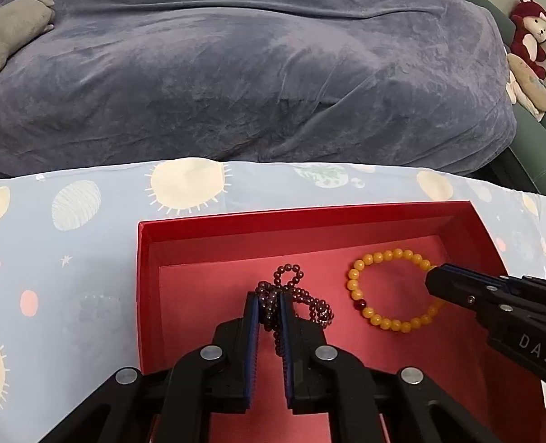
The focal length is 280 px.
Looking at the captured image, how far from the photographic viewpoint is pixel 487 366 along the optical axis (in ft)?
0.49

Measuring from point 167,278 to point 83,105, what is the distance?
543mm

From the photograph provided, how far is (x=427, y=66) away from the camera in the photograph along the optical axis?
66.6 cm

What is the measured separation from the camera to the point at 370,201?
0.23m

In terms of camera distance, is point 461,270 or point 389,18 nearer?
point 461,270

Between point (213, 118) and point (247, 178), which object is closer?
point (247, 178)

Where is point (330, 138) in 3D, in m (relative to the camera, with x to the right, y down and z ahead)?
(0.150, -0.215, 0.687)

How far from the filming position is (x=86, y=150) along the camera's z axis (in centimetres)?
54.0

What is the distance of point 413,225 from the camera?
0.640 feet

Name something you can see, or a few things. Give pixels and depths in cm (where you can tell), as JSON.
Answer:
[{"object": "red box", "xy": [295, 223], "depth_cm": 15.9}, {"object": "dark beads", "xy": [304, 295]}]

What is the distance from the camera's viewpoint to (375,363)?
0.15m

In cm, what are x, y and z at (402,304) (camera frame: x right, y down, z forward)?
(9.3, 5.9, 17.8)

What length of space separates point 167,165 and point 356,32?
0.87m

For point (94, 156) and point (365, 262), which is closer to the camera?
point (365, 262)

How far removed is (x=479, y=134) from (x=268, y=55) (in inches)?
29.79

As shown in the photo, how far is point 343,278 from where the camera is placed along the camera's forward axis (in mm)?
183

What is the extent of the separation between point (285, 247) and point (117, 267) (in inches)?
4.38

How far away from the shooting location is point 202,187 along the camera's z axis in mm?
207
